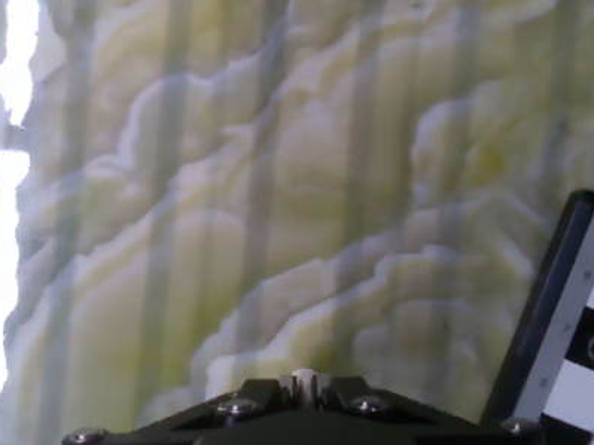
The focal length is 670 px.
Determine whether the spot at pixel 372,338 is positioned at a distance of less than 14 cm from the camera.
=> No.
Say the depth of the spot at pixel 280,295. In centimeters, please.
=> Estimated at 31.1 cm.
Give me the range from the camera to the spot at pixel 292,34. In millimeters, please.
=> Depth: 308 mm.
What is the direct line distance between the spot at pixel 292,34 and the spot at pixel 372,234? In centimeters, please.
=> Best guess: 9.9 cm.
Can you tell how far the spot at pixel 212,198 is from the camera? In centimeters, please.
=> The spot at pixel 212,198 sits about 31.0 cm away.
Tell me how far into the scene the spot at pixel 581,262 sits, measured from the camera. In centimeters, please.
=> The depth is 29.8 cm.
